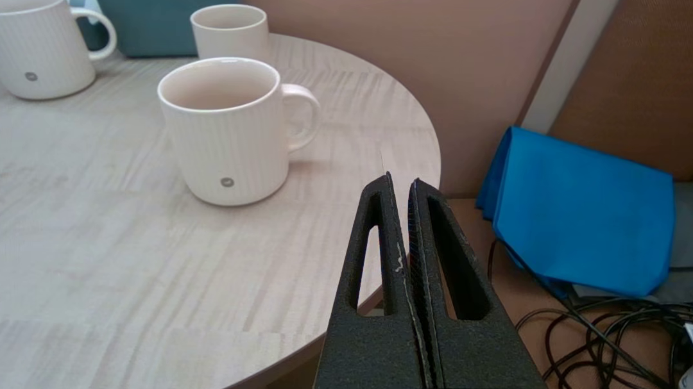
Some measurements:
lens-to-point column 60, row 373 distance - 10 in.
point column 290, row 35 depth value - 27 in.
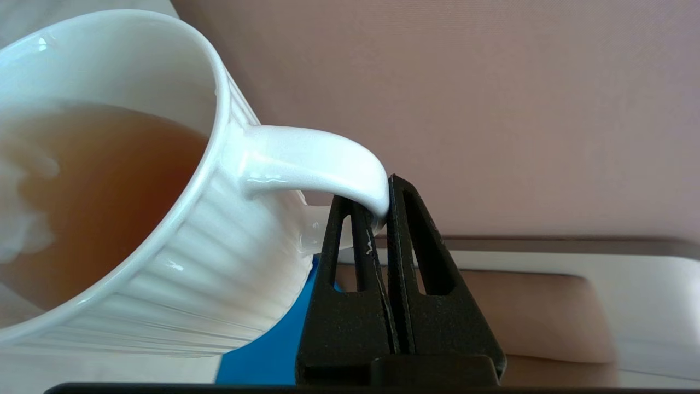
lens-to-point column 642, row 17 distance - 8 in.
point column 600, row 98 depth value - 10 in.
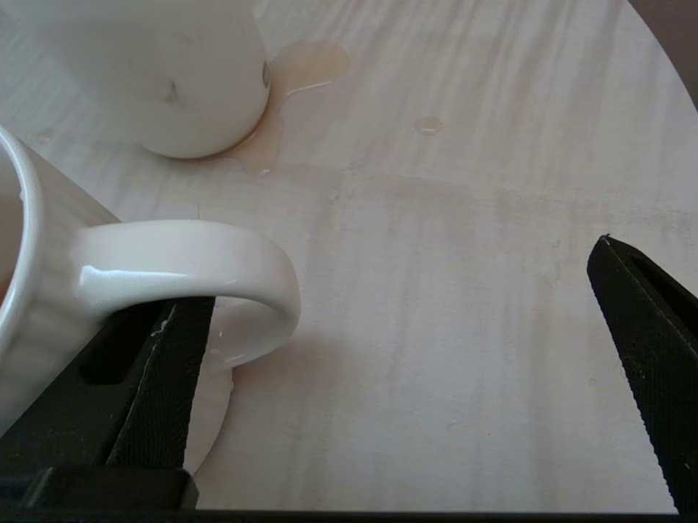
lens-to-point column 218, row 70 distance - 7 in.
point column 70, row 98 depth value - 9 in.
